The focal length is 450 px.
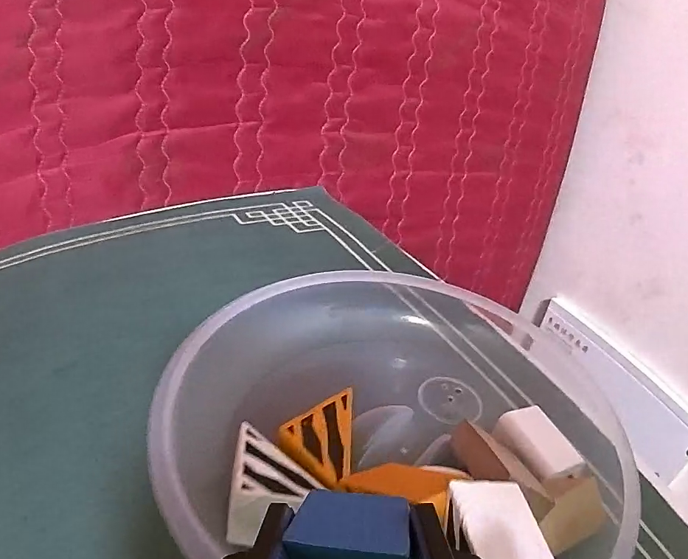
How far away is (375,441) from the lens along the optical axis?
20.5 centimetres

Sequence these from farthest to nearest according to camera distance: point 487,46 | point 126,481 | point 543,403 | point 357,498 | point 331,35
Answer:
point 487,46
point 331,35
point 543,403
point 126,481
point 357,498

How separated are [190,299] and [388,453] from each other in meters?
0.17

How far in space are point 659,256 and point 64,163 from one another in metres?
0.82

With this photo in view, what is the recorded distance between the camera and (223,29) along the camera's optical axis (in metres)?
0.38

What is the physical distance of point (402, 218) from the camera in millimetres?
594

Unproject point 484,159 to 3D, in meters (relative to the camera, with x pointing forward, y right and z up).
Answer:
(0.617, 0.195, 0.179)

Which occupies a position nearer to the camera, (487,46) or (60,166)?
(60,166)

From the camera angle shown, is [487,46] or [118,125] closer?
[118,125]

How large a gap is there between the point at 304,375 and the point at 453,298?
10.5 centimetres

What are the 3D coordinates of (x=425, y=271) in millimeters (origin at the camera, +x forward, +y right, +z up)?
(367, 65, 7)

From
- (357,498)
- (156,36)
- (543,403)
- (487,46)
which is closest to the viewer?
(357,498)

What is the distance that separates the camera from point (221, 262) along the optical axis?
33.9 centimetres

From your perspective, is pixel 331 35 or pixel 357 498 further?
pixel 331 35

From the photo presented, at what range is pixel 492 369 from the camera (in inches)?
10.53

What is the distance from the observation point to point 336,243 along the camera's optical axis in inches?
15.16

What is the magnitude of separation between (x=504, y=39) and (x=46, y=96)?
52.9 centimetres

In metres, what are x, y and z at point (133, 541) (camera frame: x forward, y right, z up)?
(0.146, -0.087, -0.100)

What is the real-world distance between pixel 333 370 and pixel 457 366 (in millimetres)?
77

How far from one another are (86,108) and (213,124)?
0.412 feet

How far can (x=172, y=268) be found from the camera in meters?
0.33

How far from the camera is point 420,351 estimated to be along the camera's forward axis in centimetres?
26.7

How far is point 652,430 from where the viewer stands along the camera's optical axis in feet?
2.08
